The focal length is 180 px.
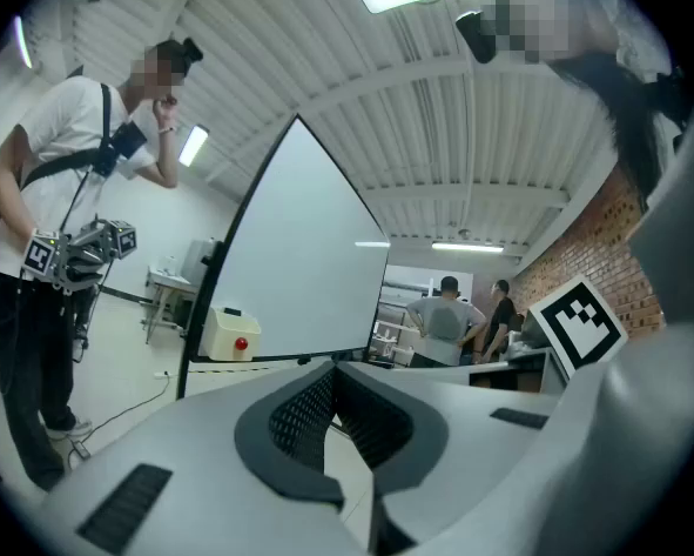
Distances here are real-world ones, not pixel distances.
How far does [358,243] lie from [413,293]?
3305mm

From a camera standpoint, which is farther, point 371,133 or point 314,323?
point 371,133

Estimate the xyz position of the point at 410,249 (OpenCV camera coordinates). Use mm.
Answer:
(1518, -670, 4086)

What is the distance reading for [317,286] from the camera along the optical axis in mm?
775

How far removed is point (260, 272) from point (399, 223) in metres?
3.458

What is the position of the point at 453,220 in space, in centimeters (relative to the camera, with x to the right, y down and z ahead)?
(192.5, -102.3, 283.9)

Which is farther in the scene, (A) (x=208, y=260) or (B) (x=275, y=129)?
(B) (x=275, y=129)

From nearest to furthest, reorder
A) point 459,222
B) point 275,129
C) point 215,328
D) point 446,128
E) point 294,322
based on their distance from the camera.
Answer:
point 215,328 → point 294,322 → point 446,128 → point 275,129 → point 459,222

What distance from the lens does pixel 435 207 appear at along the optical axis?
267.6 centimetres

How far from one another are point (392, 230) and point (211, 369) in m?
4.097

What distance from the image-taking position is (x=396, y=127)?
5.020ft

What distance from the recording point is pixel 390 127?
5.066 feet

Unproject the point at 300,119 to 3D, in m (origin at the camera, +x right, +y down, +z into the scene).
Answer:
(-0.180, -0.626, 0.540)

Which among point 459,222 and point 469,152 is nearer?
point 469,152

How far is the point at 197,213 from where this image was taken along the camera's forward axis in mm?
2956

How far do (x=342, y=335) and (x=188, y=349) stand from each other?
0.782 m

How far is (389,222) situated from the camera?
356.1cm

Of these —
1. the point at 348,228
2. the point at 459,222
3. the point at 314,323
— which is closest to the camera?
the point at 314,323

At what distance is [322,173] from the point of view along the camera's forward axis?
700 millimetres

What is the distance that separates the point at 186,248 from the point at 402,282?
190.50 inches

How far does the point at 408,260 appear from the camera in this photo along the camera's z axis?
13.339ft

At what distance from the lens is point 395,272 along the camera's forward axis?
13.732 ft

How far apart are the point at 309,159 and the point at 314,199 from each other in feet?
0.548
